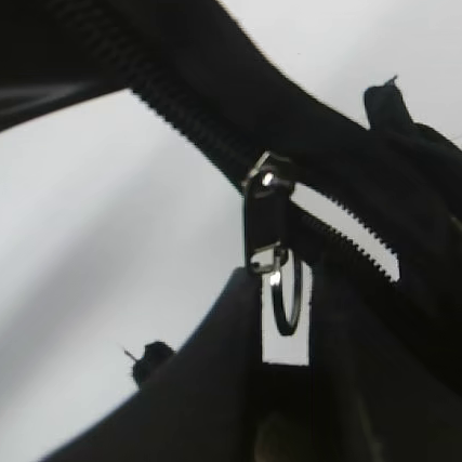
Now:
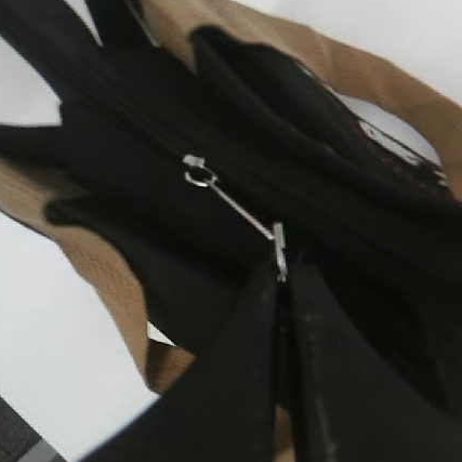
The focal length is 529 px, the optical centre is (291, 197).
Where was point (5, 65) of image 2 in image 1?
[199, 257]
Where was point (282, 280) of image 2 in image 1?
on the gripper
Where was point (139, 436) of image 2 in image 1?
on the gripper
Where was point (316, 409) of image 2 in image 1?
on the gripper
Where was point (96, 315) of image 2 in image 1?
out of view
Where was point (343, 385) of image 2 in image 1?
on the gripper
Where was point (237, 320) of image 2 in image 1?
on the gripper
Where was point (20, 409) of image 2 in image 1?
out of view
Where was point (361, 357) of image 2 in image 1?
on the gripper
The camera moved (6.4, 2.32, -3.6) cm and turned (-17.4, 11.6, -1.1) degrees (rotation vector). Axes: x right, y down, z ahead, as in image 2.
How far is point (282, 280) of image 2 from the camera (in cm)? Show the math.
Match in image 1: it moves with the camera, so can't triangulate
Depth by eye ≈ 10.8 cm
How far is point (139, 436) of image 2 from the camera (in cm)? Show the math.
Match in image 1: it moves with the camera, so can't triangulate
Depth by eye ≈ 6.2 cm
